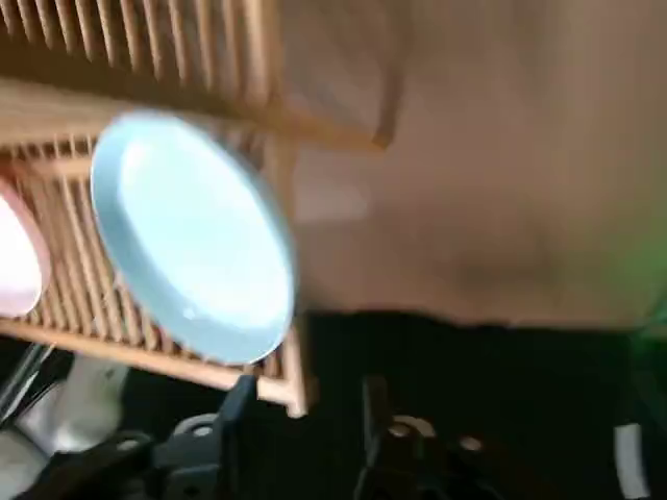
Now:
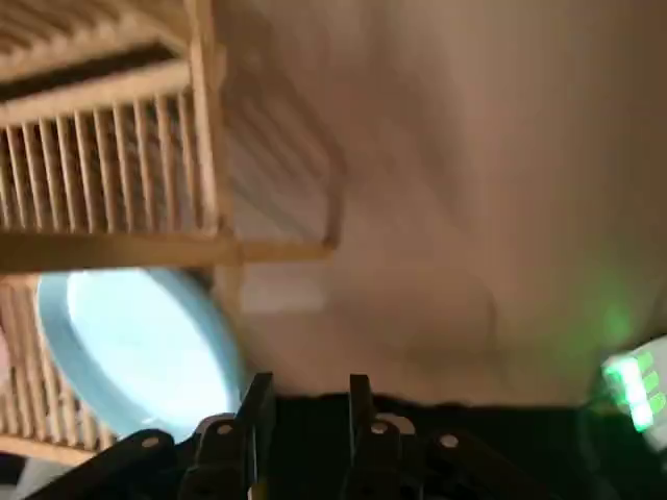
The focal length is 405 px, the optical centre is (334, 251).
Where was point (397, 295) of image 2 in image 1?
[451, 201]
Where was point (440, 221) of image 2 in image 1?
[518, 106]
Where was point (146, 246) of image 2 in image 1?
[184, 88]
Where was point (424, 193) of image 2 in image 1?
[505, 68]
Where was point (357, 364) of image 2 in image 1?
[395, 282]
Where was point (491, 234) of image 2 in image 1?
[579, 123]
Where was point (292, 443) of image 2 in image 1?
[325, 356]
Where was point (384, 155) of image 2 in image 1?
[461, 15]
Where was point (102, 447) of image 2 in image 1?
[147, 345]
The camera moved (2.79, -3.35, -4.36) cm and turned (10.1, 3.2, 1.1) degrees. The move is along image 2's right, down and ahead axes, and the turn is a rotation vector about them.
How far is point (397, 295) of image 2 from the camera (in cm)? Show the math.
Match in image 1: (451, 201)
Lens distortion: small
Corrected for the turn = (451, 201) rotated by (-10.1, -3.2, -1.1) degrees = (426, 271)
Shift in x = 426 - 397 = 29 px
Pixels from centre = 426 - 334 = 92 px
Depth = (focal length * move right - pixels from centre * move ahead) / shift = (405 * 2.79 - 92 * (-4.36)) / 29 = (1129.95 - (-401.12)) / 29 = 1531.07 / 29 = 52.8 cm
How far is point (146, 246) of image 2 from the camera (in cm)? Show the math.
Match in image 1: (184, 88)
Lens distortion: small
Corrected for the turn = (184, 88) rotated by (-10.1, -3.2, -1.1) degrees = (164, 167)
Shift in y = 167 - 246 = -79 px
Pixels from centre = 167 - 251 = -84 px
Depth = (focal length * move down - pixels from centre * move ahead) / shift = (405 * (-3.35) - (-84) * (-4.36)) / (-79) = (-1356.75 - 366.24) / (-79) = -1722.99 / (-79) = 21.8 cm
